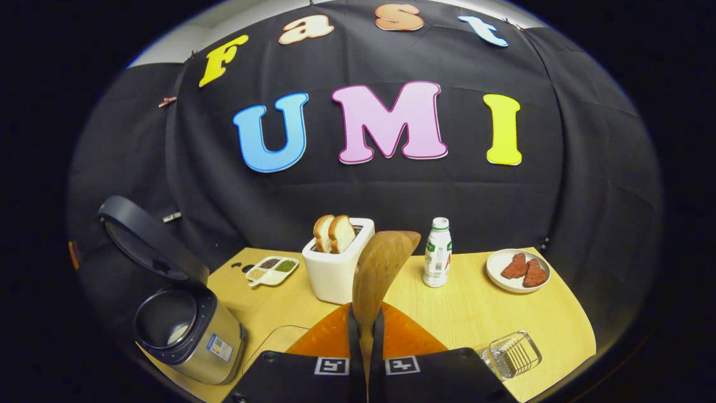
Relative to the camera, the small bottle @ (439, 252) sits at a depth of 16.4 in.
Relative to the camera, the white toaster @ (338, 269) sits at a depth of 15.5 in.
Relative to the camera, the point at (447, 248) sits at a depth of 16.3 in.
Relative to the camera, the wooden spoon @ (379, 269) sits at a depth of 4.0 in.
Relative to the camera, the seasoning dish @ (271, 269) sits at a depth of 23.2 in.
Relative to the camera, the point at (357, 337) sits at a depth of 3.3 in.
